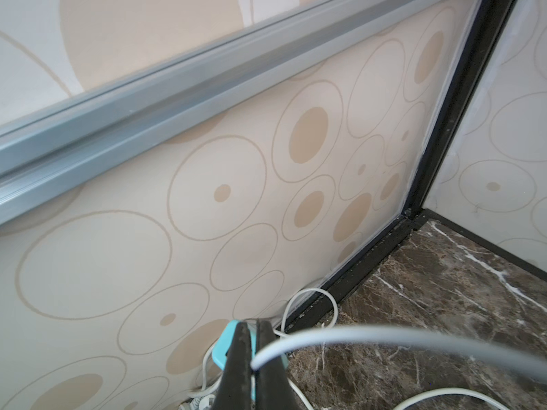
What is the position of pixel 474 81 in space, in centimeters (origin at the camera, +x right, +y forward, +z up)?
(31.2, 39.2, 18.2)

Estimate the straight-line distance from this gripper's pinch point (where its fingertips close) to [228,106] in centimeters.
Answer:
12.1

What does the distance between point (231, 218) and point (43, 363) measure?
0.656 feet

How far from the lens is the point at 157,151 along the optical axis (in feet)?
0.511

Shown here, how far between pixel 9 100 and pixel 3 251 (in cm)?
8.8

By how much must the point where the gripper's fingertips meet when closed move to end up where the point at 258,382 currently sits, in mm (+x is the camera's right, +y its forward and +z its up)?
(5, -30, 3)

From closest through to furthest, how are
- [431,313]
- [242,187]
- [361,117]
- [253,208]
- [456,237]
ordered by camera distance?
[242,187], [253,208], [361,117], [431,313], [456,237]

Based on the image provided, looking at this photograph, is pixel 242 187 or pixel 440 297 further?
pixel 440 297

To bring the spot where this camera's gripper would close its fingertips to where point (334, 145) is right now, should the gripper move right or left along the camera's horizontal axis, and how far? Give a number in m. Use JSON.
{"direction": "right", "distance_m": 0.084}

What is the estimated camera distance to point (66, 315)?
17.1 cm

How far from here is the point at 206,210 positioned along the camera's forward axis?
0.213 meters

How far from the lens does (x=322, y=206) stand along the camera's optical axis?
1.164ft

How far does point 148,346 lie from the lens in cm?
25.7

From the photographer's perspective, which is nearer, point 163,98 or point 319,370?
point 163,98

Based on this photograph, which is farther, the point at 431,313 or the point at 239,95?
the point at 431,313

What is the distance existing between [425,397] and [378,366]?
0.063 m

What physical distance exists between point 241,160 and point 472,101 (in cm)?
44.6

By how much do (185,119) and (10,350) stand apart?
212 millimetres

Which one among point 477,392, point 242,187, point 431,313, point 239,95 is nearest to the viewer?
point 239,95

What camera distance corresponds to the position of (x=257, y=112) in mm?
195

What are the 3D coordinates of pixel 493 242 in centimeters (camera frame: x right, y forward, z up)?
(44.9, 51.8, -7.2)

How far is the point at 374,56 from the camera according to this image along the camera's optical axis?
25.7 cm

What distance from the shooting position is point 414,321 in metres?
0.419

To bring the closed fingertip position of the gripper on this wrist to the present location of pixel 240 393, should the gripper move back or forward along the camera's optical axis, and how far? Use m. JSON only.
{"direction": "back", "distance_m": 0.035}

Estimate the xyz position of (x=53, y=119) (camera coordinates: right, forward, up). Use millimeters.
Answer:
(-102, 96, 37)

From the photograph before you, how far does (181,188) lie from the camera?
183mm

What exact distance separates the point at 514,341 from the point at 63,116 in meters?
0.599
